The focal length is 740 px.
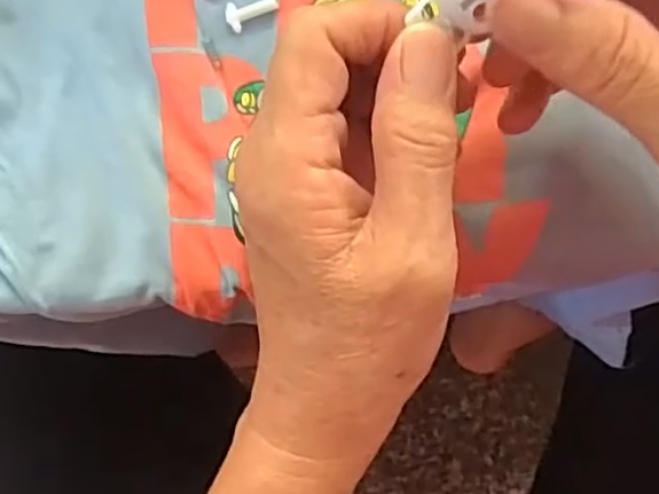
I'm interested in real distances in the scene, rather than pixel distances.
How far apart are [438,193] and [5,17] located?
7.15 inches

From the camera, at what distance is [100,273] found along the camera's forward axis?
0.865 ft

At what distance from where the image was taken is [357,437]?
214mm

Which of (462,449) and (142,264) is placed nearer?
(142,264)

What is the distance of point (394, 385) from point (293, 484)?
0.044 m

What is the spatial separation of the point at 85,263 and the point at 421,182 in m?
0.134

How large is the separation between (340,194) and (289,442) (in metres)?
0.075

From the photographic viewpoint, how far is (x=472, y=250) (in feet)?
0.859

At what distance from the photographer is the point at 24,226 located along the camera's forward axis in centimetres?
26.3

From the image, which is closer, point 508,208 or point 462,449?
point 508,208

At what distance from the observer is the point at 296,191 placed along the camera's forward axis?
19.4 centimetres

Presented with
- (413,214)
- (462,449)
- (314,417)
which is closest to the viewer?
(413,214)

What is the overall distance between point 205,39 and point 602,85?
146mm

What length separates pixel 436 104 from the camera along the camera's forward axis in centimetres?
19.6

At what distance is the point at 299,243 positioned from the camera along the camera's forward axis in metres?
0.196

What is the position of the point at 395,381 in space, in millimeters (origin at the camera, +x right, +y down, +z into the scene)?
(18, 37, 208)

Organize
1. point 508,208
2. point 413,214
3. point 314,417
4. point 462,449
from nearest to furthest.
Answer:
point 413,214
point 314,417
point 508,208
point 462,449

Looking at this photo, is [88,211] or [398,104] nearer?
[398,104]

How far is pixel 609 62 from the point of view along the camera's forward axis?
179 millimetres

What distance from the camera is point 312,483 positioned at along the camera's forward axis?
221 mm

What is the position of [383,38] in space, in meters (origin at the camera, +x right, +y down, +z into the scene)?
(0.014, -0.057, 0.199)

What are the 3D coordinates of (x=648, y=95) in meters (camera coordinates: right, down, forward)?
(0.076, -0.036, 0.178)

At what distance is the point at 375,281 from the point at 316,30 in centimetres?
6.8
